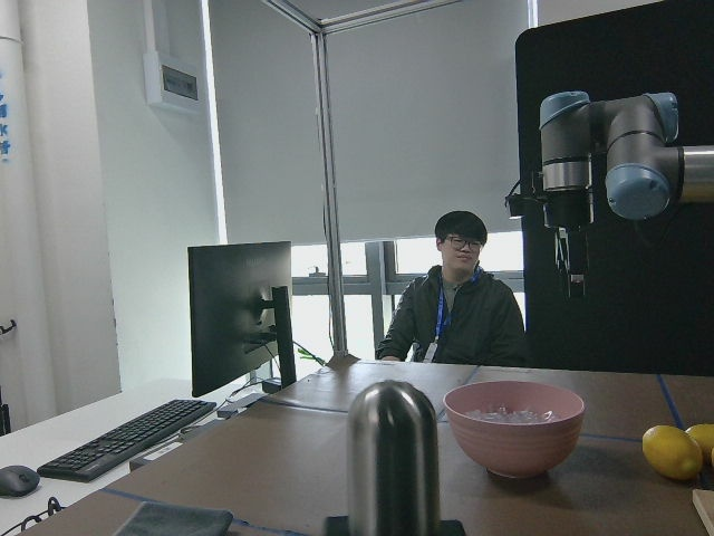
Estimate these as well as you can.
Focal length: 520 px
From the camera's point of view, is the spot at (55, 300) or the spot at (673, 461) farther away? The spot at (55, 300).
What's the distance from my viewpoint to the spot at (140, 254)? 2.41 metres.
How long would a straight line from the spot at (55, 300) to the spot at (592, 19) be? 2.59 metres.
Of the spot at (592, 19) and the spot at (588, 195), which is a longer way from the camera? The spot at (592, 19).
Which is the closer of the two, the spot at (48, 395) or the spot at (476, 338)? The spot at (476, 338).
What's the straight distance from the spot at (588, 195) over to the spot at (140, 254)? 2.10 metres.
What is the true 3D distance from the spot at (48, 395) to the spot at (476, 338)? 1.97 metres.
